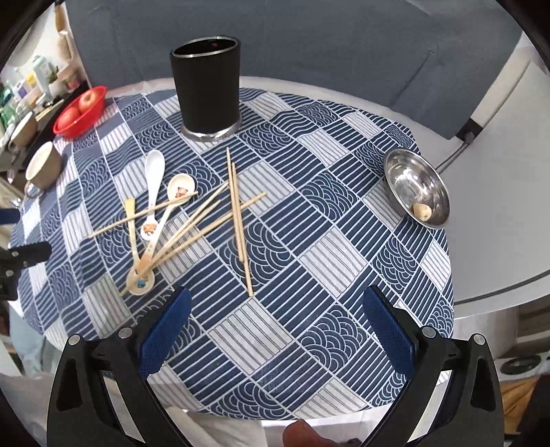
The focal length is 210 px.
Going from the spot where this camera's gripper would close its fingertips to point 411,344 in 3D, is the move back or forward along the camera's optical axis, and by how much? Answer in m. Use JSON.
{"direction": "back", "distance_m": 0.070}

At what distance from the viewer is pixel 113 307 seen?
8.27 inches

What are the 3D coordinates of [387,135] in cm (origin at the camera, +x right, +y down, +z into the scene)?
(25.6, -21.1, 39.4)

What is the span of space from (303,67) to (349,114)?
0.154 m

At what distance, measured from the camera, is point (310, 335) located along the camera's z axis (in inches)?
9.12

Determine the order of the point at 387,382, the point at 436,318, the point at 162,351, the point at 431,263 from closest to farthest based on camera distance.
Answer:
1. the point at 162,351
2. the point at 387,382
3. the point at 436,318
4. the point at 431,263

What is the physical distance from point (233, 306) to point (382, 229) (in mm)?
241

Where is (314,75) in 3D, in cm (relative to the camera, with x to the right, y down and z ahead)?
(9.5, -36.1, 39.3)

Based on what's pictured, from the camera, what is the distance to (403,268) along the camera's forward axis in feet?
0.908

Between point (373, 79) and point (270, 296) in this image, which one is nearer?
point (270, 296)

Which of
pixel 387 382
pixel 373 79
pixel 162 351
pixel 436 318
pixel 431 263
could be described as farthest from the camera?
pixel 373 79

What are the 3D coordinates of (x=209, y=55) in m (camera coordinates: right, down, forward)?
(-0.082, -0.221, 0.192)

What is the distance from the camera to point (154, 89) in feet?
1.278

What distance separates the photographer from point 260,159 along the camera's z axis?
322 mm

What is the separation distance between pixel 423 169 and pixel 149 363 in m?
0.464

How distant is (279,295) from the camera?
0.810ft

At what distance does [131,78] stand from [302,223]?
0.622 metres

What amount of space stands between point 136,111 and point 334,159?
44.9 cm

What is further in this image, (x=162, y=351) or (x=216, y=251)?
(x=216, y=251)

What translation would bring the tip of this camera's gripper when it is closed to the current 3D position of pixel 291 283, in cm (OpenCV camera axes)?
(2.0, 3.0, 12.5)

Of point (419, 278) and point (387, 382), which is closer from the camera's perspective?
point (387, 382)

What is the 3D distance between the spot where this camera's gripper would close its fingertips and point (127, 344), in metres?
0.092

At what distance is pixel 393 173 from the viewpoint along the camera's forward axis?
0.329 meters

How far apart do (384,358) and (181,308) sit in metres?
0.275

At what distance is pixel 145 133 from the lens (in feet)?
1.071

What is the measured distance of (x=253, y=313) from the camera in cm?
23.6

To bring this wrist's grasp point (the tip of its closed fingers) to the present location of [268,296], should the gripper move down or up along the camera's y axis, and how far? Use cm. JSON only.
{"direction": "down", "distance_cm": 4.5}
